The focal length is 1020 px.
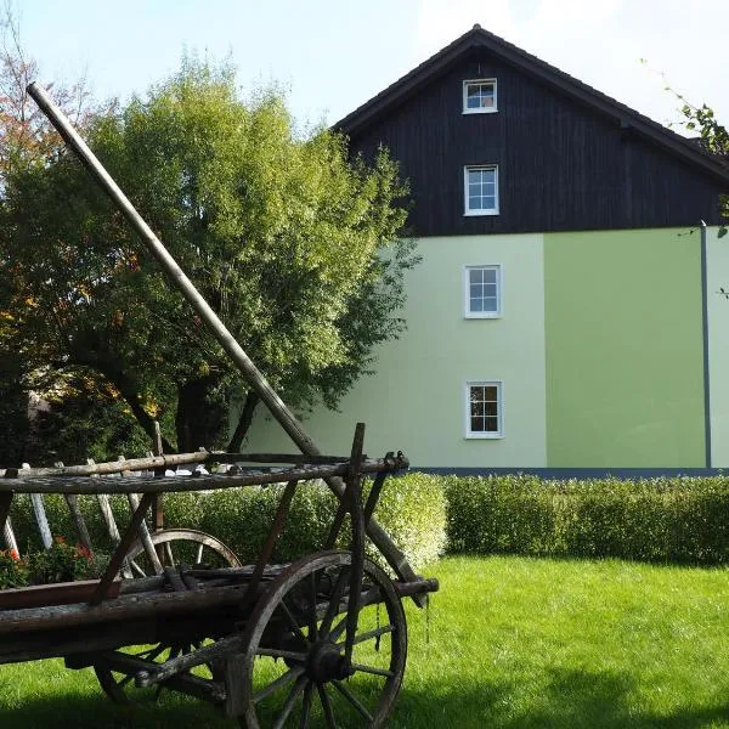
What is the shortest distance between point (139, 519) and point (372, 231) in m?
18.5

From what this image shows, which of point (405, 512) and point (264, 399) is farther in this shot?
point (405, 512)

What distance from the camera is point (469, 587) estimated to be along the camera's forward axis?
9.98 metres

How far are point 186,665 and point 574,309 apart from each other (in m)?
21.6

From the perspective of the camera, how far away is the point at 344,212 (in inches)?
876

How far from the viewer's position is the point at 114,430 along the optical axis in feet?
87.4

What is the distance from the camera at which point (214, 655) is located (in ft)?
14.7

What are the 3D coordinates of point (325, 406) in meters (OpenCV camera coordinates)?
(-0.99, 1.05, 25.45)

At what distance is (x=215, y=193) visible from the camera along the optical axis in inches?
798

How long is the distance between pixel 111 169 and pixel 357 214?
5.32m

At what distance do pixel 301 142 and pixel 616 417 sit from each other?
9.94 meters

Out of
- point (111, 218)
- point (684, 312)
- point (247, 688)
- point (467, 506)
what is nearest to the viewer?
point (247, 688)

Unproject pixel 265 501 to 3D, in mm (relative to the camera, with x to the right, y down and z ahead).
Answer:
(-1038, 1433, 10672)

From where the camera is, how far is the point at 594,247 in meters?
24.8

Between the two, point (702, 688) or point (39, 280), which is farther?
point (39, 280)

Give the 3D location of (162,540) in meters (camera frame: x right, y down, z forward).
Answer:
(-1.22, 1.06, 6.15)

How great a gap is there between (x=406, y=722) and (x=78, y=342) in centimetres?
1709

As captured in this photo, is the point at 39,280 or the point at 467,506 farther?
the point at 39,280

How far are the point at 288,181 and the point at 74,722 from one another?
635 inches

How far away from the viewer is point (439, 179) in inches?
1001

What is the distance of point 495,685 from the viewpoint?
254 inches

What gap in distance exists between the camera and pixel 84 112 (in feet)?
89.5

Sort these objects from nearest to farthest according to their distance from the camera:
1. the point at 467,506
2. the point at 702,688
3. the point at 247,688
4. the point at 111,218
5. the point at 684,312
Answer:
the point at 247,688 < the point at 702,688 < the point at 467,506 < the point at 111,218 < the point at 684,312
